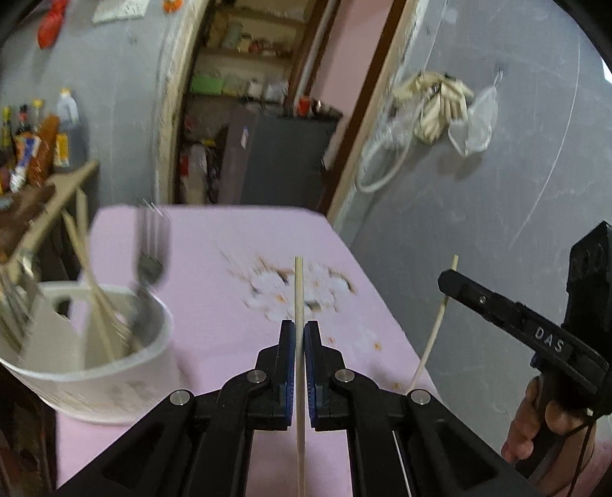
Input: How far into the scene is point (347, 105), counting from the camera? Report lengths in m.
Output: 1.224 meters, roughly.
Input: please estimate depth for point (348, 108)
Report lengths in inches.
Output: Maybe 47.8 inches.
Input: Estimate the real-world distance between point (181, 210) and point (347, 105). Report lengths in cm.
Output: 118.7 centimeters
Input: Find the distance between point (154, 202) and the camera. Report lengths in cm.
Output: Looks like 71.8 centimeters.
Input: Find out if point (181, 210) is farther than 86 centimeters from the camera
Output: no
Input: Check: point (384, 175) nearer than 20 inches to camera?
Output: no
